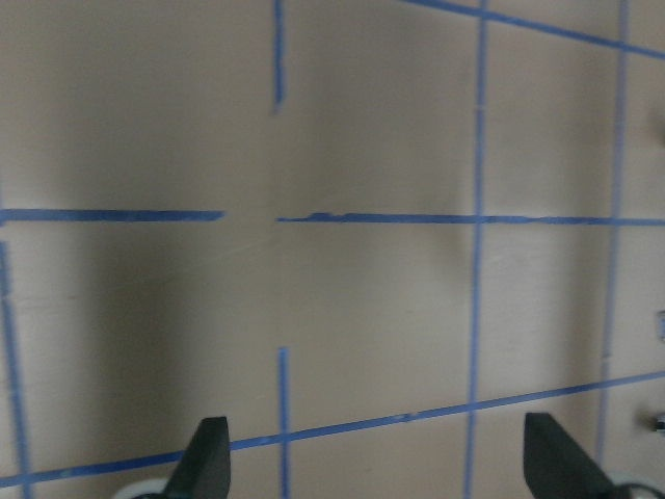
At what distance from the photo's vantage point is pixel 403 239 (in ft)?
1.784

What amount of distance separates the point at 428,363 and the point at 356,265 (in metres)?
0.158

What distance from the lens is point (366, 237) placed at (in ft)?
1.721

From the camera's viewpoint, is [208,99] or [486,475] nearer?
[208,99]

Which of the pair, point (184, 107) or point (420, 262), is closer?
point (184, 107)

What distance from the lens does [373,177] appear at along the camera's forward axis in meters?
0.517

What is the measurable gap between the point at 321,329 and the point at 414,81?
28.2 cm

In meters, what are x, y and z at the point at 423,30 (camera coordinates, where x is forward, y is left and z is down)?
(0.513, -0.087, -0.230)

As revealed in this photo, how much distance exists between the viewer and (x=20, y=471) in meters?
0.425

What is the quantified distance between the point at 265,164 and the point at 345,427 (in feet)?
1.001

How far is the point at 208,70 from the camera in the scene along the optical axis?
1.431 ft

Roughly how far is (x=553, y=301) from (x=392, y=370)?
250 millimetres

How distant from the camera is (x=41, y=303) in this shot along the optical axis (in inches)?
16.22

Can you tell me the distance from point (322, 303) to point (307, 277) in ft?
0.113

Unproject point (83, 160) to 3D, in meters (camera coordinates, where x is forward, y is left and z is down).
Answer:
(0.409, 0.217, -0.074)

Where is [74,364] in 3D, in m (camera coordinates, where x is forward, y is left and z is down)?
(0.430, 0.236, 0.103)

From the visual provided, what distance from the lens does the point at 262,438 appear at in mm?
512

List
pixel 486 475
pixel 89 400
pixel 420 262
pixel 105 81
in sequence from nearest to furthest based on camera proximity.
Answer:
pixel 105 81
pixel 89 400
pixel 420 262
pixel 486 475

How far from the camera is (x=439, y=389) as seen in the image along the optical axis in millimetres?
595

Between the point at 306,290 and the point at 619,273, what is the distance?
18.62 inches

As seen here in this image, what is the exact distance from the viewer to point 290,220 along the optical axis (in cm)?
48.8

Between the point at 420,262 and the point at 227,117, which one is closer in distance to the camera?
the point at 227,117

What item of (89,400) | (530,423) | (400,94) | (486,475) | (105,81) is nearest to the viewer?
(530,423)
